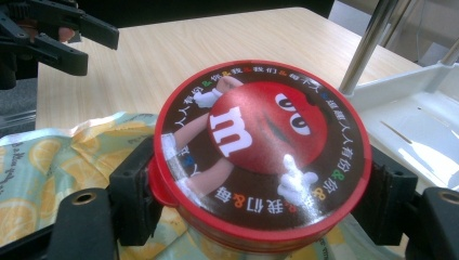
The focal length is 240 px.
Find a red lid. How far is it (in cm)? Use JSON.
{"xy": [262, 161], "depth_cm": 6.4}
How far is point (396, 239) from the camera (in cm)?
7.1
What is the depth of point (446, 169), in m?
0.215
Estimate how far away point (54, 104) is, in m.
0.292
